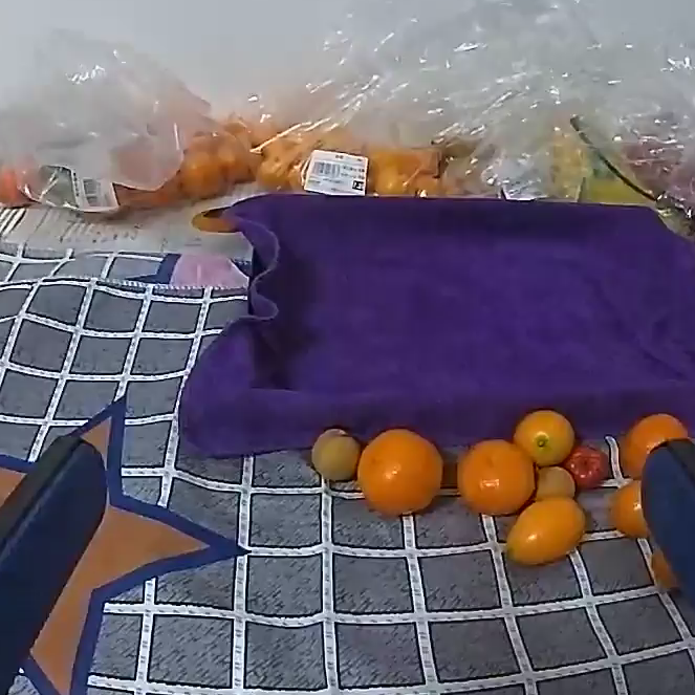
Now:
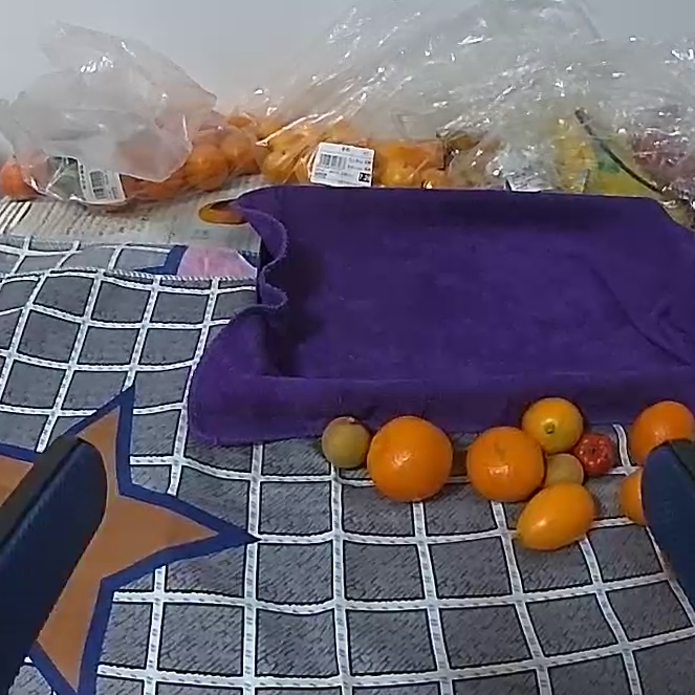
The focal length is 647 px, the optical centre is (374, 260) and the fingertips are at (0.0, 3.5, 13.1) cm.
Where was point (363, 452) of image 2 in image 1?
[353, 464]
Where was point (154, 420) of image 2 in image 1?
[146, 431]
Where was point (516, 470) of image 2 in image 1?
[506, 483]
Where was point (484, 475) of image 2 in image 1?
[475, 488]
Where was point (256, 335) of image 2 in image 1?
[248, 347]
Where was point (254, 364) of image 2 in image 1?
[246, 376]
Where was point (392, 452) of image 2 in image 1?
[383, 464]
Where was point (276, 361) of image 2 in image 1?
[268, 373]
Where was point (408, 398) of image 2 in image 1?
[401, 411]
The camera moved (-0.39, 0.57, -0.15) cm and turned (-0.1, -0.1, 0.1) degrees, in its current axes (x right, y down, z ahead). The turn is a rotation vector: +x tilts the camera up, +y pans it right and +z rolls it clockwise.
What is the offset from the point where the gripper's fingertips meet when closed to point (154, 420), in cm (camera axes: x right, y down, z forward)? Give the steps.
In image 1: (146, 431)
Lens distortion: too large to triangulate
Estimated depth ≈ 33.3 cm
Right of the camera ≈ -12.1 cm
Down from the camera ≈ 8.8 cm
Offset = (right, down, depth) - fingertips = (-12.1, 8.8, 33.3) - (0.0, 3.5, 13.1) = (-12.1, 5.3, 20.2) cm
Between the fingers? no
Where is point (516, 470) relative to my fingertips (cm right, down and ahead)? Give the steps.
In image 1: (506, 483)
Lens distortion: too large to triangulate
Estimated depth ≈ 30.7 cm
Right of the camera ≈ 7.1 cm
Down from the camera ≈ 10.5 cm
Offset = (right, down, depth) - fingertips = (7.1, 10.5, 30.7) - (0.0, 3.5, 13.1) = (7.1, 7.0, 17.6) cm
Between the fingers? no
